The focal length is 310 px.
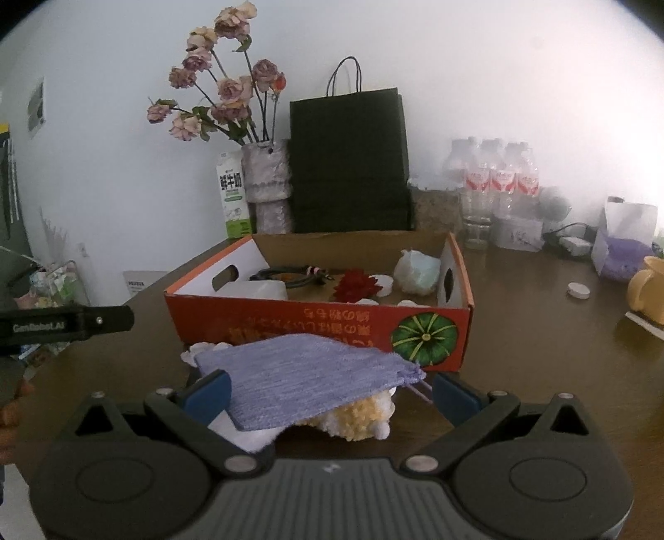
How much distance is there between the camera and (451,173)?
64.0cm

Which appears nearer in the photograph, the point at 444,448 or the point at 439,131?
the point at 444,448

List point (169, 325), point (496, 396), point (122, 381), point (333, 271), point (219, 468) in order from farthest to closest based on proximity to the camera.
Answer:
point (333, 271) > point (169, 325) > point (122, 381) > point (496, 396) > point (219, 468)

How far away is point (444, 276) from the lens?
1.280 ft

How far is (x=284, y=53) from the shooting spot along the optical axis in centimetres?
61.2

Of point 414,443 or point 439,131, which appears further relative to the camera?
point 439,131

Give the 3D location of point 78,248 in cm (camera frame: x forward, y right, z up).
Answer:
(128.8, -143.7, 28.8)

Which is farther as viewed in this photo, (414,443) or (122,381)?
(122,381)

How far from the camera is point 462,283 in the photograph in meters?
0.283

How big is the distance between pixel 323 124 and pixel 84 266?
1.595 meters

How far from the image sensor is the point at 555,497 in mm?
36

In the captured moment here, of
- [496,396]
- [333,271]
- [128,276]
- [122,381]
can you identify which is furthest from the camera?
[128,276]

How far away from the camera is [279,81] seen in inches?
18.63

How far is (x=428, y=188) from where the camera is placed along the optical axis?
0.582m

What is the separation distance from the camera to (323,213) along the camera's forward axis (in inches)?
26.78

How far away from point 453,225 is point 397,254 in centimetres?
23.0

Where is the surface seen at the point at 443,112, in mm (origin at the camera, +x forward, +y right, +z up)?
(588, 255, 433)

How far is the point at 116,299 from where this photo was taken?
1.332 metres

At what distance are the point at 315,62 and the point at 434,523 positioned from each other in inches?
33.58

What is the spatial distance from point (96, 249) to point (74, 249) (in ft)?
0.986

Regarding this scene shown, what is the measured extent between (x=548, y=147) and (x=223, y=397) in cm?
80.0

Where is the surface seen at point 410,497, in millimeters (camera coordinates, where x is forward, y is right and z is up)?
(45, 13, -35)

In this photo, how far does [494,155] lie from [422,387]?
584 millimetres
